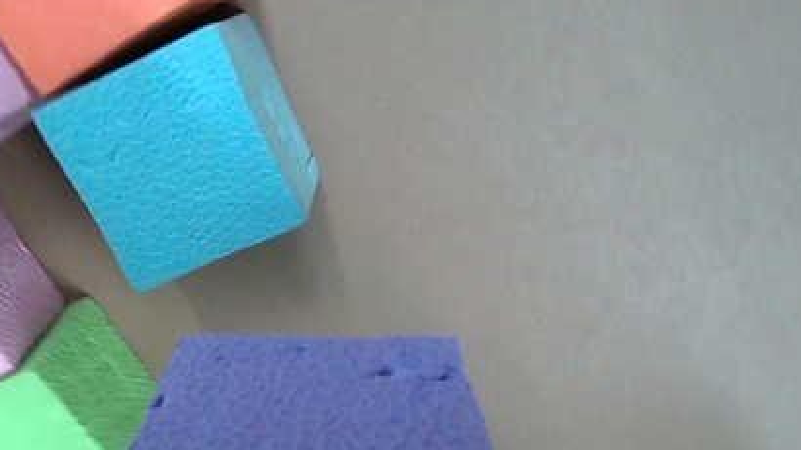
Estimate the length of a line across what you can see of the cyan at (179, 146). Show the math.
True span: about 5.8 cm
Edge pixels: (138, 59), (230, 253)
Apparent span = sqrt((230 - 138)^2 + (253 - 59)^2) = 215 px
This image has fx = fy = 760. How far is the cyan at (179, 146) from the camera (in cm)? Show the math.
Depth = focal length * true span / apparent span = 760 * 5.8 / 215 = 20.5 cm
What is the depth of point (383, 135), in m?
0.266
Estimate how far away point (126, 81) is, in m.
0.202
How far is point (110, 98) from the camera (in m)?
0.204
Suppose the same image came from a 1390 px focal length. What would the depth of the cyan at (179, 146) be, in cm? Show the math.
Depth = focal length * true span / apparent span = 1390 * 5.8 / 215 = 37.5 cm
